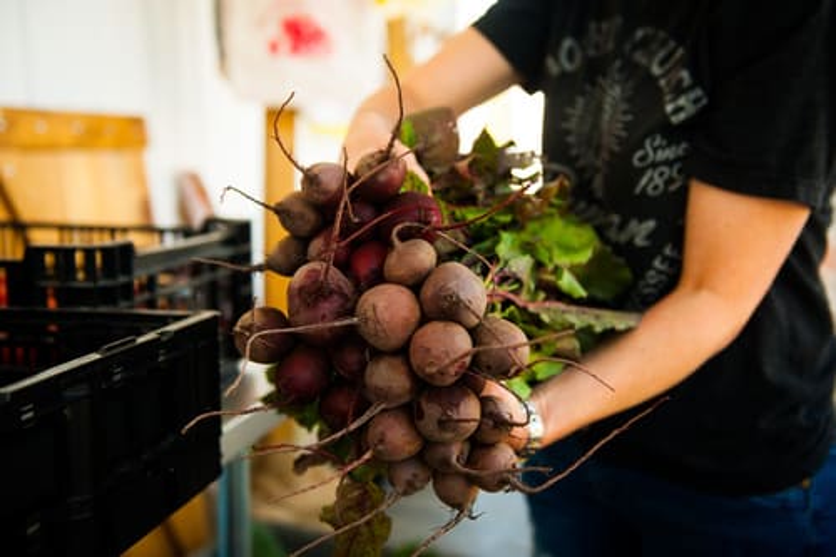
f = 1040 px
how far the beet root at (320, 301) from point (420, 398)
a. 60 mm
b. 194 mm
c. 349 mm
d. 108 mm
-> d
From where this photo was taken, how far away is the beet root at (320, 301)?
a. 1416 mm
b. 806 mm
-> b
What is the direct line distance between point (815, 116) and point (79, 280)?
a. 341 mm
b. 724 mm
-> b
quick q: point (174, 345) under 400 mm from the cam?
a. No
b. Yes
-> a
How far into the scene is point (79, 280), counting from the camera?
a. 634 mm
b. 384 mm
c. 1045 mm
-> c
When you look at this picture and think about how far things are from the camera, which would you say is nearer, point (420, 398) or point (815, 116)?
a. point (815, 116)
b. point (420, 398)
-> b
